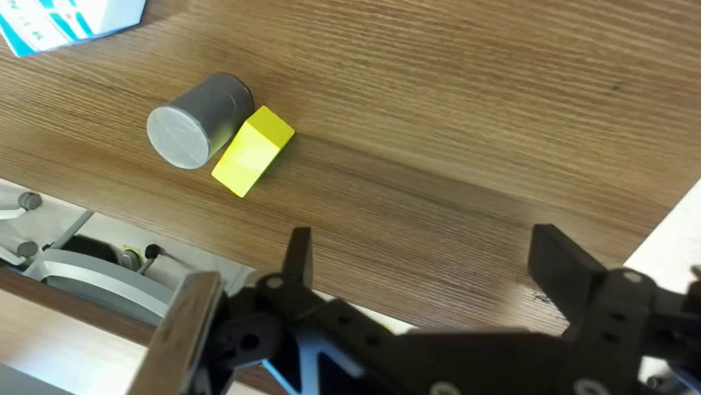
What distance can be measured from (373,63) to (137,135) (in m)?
0.209

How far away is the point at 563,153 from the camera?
24.5 cm

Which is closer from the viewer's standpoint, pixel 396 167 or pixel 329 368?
pixel 329 368

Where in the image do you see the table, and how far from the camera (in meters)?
(493, 110), 0.243 meters

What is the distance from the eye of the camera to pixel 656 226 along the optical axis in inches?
9.98

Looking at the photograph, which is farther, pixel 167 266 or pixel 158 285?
pixel 167 266

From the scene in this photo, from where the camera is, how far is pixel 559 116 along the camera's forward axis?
0.234 metres

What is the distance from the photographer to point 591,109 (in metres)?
0.227

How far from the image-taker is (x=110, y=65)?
0.991 feet

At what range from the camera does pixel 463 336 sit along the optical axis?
0.095 m

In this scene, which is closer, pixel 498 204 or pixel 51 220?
pixel 498 204

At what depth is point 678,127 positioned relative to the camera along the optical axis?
0.720ft

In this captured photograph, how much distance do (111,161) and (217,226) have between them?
0.353 feet

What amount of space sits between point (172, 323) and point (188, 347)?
1.1cm

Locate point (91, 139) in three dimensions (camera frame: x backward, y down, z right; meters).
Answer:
(-0.346, -0.051, -0.223)

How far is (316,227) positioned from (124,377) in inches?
6.84

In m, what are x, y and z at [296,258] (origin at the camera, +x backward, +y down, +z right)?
(-0.130, 0.019, -0.018)

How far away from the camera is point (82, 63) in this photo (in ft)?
1.008

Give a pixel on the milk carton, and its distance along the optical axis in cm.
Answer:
(71, 24), 24.3 cm

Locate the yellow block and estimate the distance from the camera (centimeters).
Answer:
[252, 156], 27.3 centimeters
